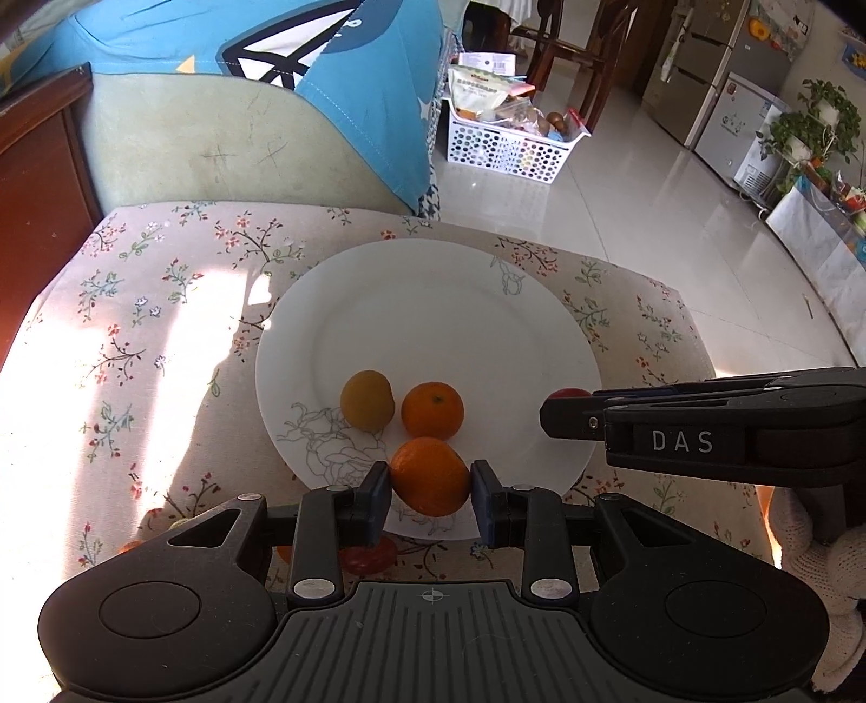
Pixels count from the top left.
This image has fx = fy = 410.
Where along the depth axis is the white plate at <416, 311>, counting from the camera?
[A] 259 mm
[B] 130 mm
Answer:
[A] 259 mm
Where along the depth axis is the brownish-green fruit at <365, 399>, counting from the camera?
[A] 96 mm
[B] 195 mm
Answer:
[B] 195 mm
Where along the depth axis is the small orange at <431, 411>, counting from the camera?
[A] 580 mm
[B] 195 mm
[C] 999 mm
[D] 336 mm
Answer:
[B] 195 mm
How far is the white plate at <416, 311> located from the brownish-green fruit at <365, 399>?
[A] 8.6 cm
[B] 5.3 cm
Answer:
[A] 8.6 cm
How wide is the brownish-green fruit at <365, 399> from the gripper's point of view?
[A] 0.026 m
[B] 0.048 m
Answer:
[A] 0.026 m
